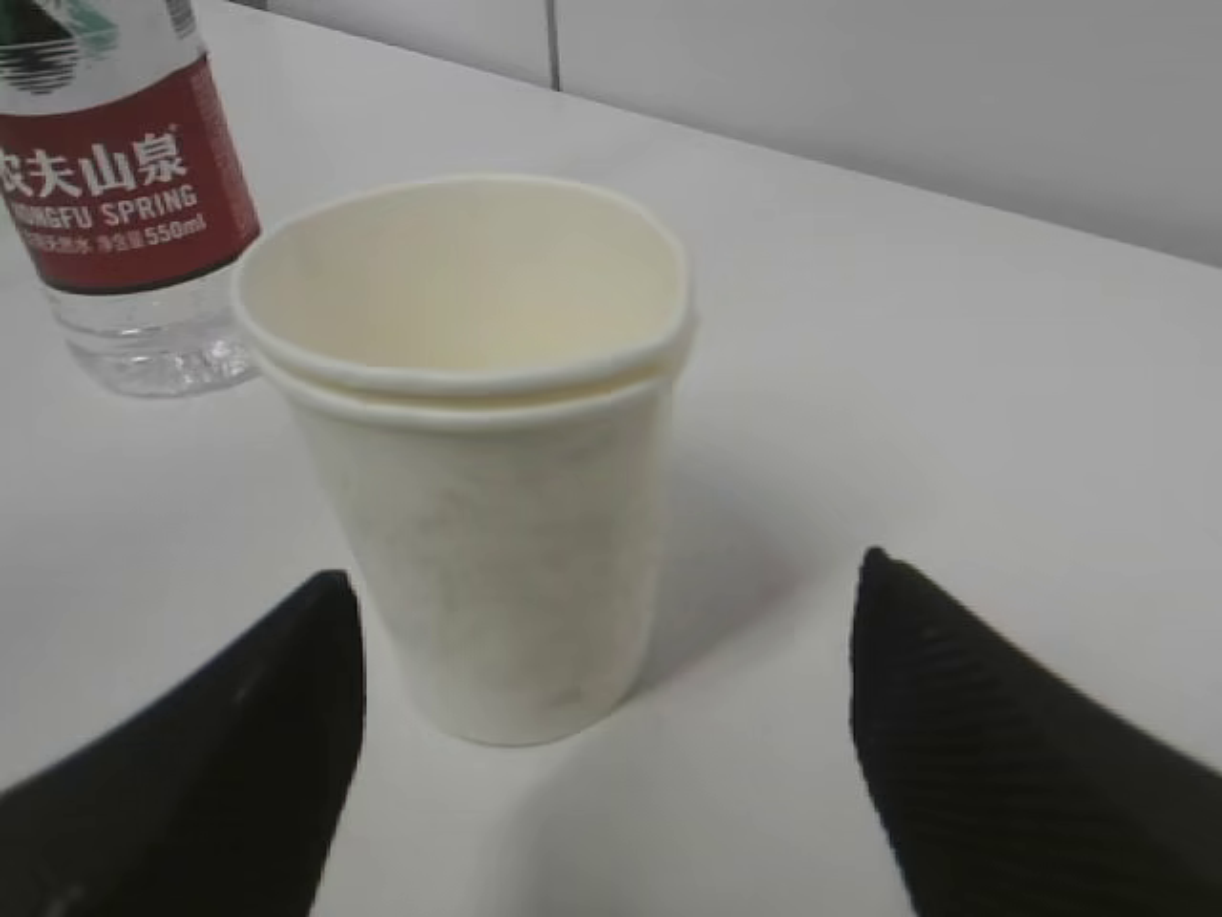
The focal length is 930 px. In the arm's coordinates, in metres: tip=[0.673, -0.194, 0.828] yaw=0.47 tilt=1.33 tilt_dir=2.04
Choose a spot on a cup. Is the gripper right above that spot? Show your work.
Cup: at (478, 478)
Where the gripper would land: (600, 872)
Error right in the image ≈ -0.019 m
Error up in the image ≈ 0.027 m
Image right, in the arm's axes = (cos(yaw), sin(yaw)) = (cos(0.47), sin(0.47)) = (0.892, 0.453)
Image up, in the arm's axes = (-sin(yaw), cos(yaw)) = (-0.453, 0.892)
Move = error right * image right + error up * image up = -0.019 * (0.892, 0.453) + 0.027 * (-0.453, 0.892) = (-0.029, 0.015) m
New position = tip + move = (0.673, -0.194) + (-0.029, 0.015) = (0.644, -0.179) m
Distance to move = sqrt((-0.029)^2 + 0.015^2) = 0.033 m
Lined up (within 0.02 m)? 0.033 >= 0.02, so no
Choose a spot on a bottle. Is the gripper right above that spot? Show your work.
Bottle: at (126, 193)
Where the gripper would land: (600, 872)
Error right in the image ≈ -0.122 m
Error up in the image ≈ 0.154 m
Image right, in the arm's axes = (cos(yaw), sin(yaw)) = (cos(0.47), sin(0.47)) = (0.892, 0.453)
Image up, in the arm's axes = (-sin(yaw), cos(yaw)) = (-0.453, 0.892)
Move = error right * image right + error up * image up = -0.122 * (0.892, 0.453) + 0.154 * (-0.453, 0.892) = (-0.179, 0.082) m
New position = tip + move = (0.673, -0.194) + (-0.179, 0.082) = (0.494, -0.112) m
Distance to move = sqrt((-0.179)^2 + 0.082^2) = 0.197 m
Lined up (within 0.02 m)? 0.197 >= 0.02, so no
